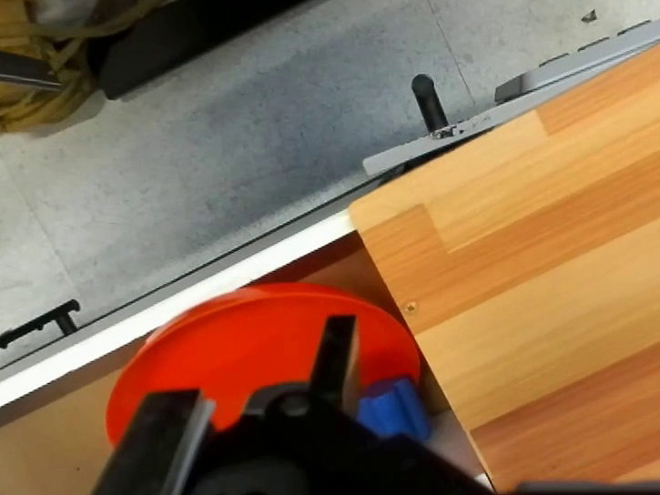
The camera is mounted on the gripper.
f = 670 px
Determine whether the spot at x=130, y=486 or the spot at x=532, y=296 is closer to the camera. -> the spot at x=130, y=486
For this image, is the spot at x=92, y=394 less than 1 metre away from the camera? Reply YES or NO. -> YES
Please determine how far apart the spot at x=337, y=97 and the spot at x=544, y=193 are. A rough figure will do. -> 0.64 metres
